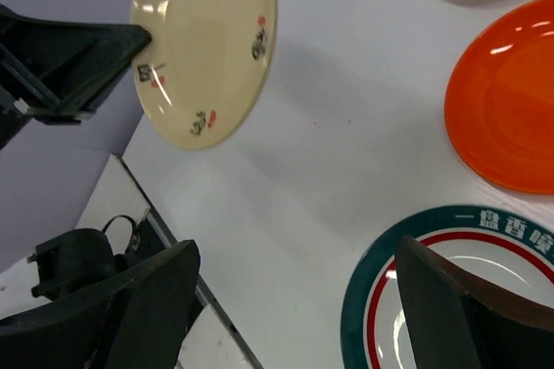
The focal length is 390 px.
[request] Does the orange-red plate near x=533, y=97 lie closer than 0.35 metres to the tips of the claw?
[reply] Yep.
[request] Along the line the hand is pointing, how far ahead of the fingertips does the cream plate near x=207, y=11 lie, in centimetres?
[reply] 16.9
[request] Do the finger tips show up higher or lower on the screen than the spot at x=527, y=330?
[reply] Higher.
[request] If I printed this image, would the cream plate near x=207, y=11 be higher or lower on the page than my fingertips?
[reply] Higher.
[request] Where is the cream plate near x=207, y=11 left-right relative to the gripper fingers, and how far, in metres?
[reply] left 0.061
